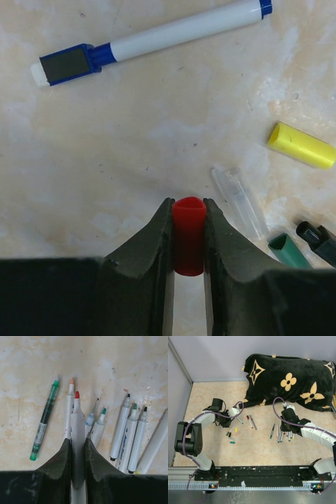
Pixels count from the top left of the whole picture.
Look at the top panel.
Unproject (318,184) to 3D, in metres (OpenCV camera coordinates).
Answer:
(0.077, 0.008, 0.150)

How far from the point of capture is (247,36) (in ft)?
0.438

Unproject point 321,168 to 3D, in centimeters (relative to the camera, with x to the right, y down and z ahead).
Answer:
(7.8, 0.1, 14.7)

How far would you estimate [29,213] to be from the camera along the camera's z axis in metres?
0.182

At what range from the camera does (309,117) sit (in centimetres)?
14.0

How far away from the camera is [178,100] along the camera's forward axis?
0.148m

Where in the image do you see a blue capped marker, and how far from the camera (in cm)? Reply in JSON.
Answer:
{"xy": [147, 41], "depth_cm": 13.3}

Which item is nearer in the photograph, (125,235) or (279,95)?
(279,95)

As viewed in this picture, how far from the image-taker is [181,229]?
0.114 metres

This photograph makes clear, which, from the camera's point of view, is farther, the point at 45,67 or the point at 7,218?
the point at 7,218

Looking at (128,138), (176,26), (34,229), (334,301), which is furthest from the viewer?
(34,229)

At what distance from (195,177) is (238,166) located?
0.91 inches

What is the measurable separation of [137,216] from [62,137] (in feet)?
0.191

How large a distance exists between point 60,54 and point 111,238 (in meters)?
0.102

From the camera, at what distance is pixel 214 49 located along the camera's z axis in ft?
0.451

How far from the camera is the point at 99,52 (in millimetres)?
137

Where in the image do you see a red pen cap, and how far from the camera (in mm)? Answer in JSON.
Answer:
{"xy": [189, 237], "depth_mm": 115}

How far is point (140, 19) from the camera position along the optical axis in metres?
0.138

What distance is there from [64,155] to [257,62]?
10.9 cm
